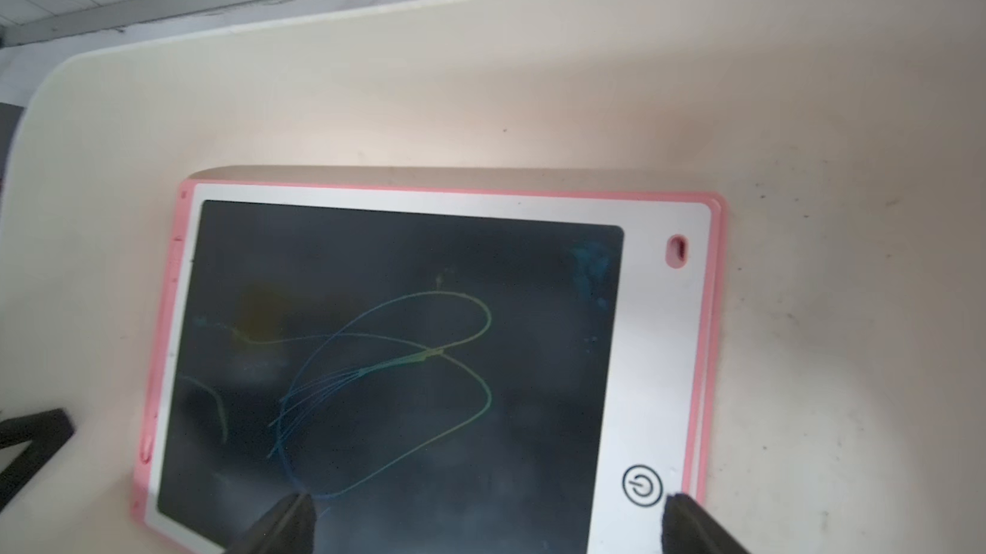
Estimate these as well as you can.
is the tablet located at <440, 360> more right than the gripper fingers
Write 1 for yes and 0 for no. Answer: 0
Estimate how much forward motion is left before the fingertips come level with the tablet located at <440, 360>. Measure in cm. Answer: around 7.3 cm
